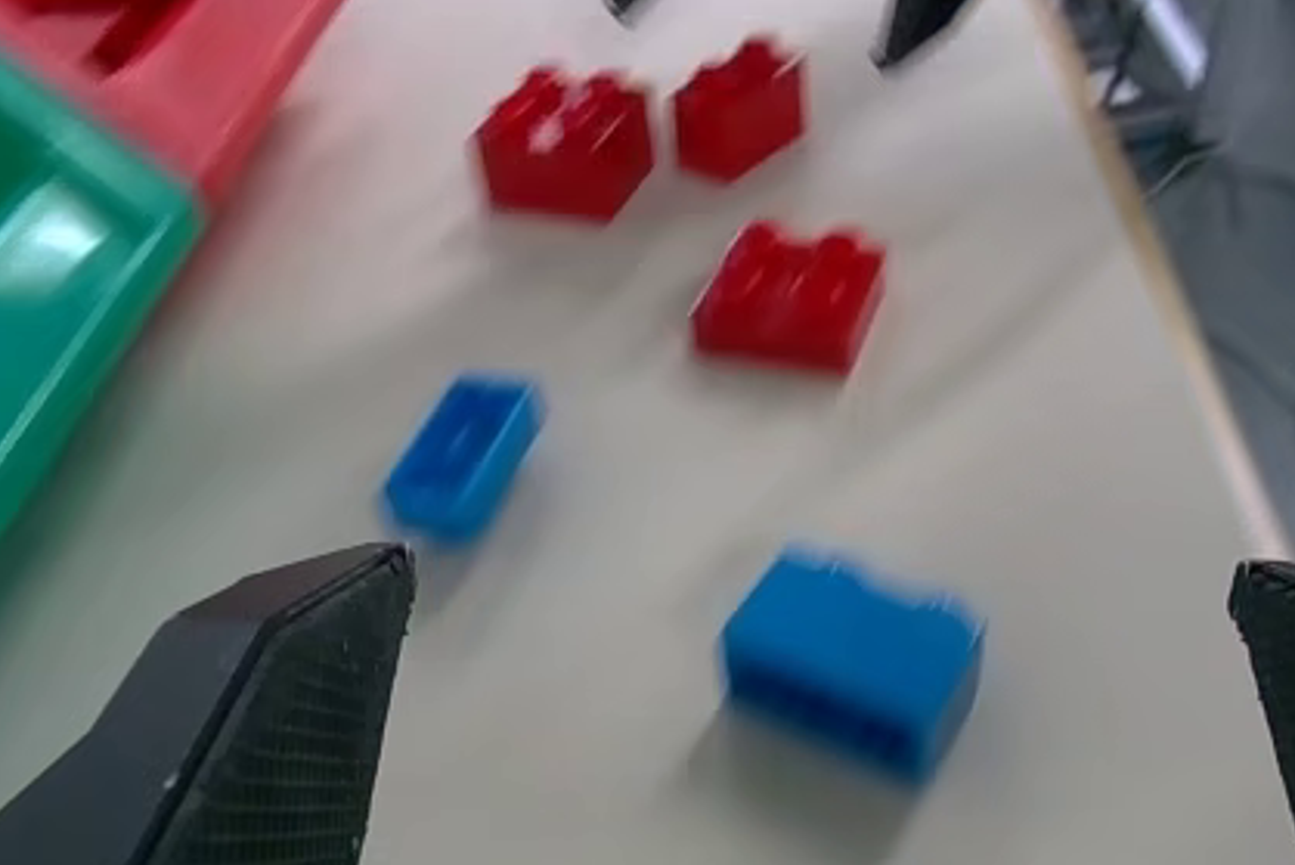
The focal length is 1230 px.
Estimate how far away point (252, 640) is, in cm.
7.4
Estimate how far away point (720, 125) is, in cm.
27.3
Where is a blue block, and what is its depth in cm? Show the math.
Position in the image: (850, 658)
Endpoints: (742, 602), (968, 710)
Span in pixels = sqrt((968 - 742)^2 + (710 - 602)^2) = 250 px
Real span: about 3.5 cm
Distance from the camera = focal length * real span / span in pixels = 1230 * 3.5 / 250 = 17.2 cm
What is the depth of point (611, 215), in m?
0.28
